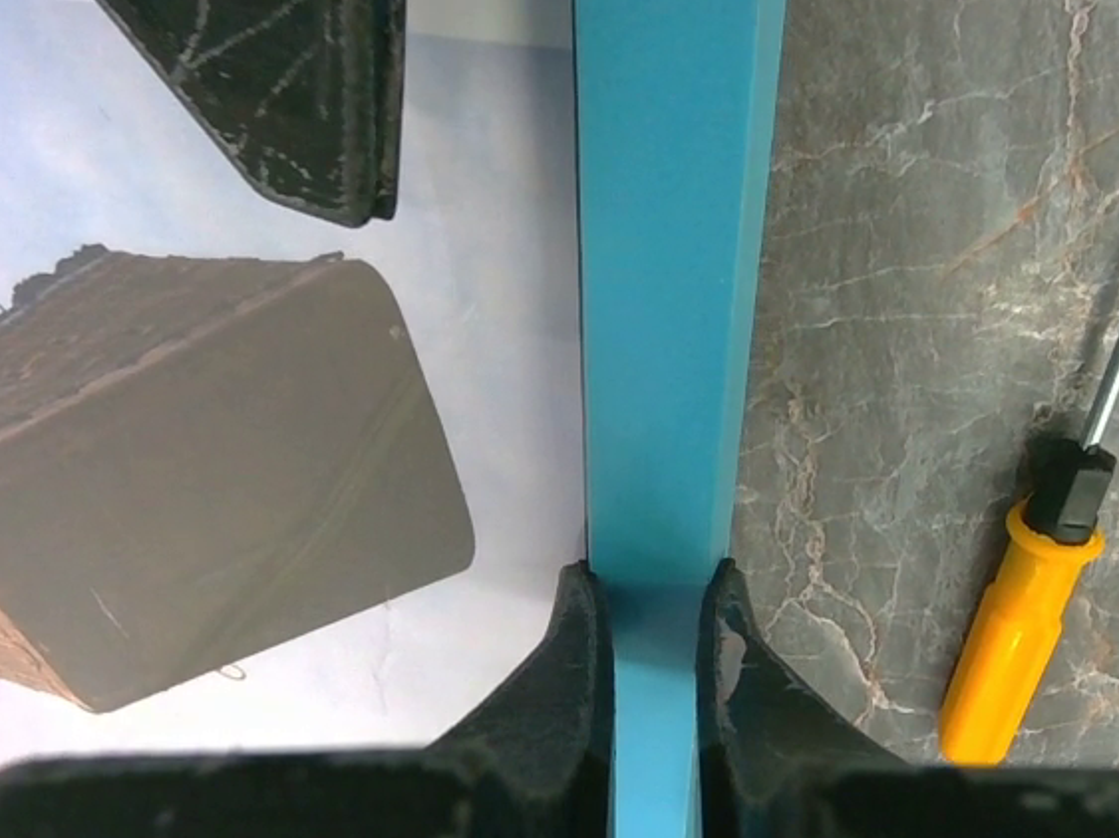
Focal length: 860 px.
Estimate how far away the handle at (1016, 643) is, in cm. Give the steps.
True span ≈ 1.7 cm
Edge pixels: (973, 627), (1049, 656)
Span in pixels = √((1049 − 973)² + (656 − 627)²) = 81 px
Depth = focal length × true span ÷ span in pixels = 860 × 1.7 ÷ 81 = 18.0 cm
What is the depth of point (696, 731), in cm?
8.0
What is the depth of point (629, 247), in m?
0.104
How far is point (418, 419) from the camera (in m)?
0.184
